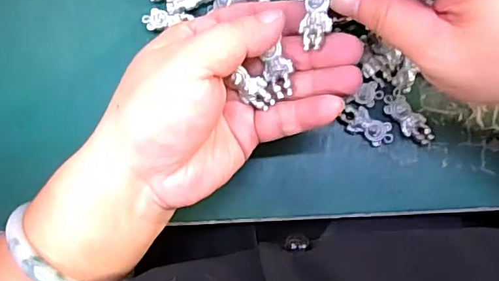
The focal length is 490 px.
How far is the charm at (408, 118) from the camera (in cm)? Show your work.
Edge pixels: (386, 95), (429, 143)
Real size ≈ 3.6 cm
Size in pixels = √((429 - 386)² + (143 - 95)²) = 64 px
Depth = focal length × real size / size in pixels = 490 × 3.6 / 64 = 27.6 cm
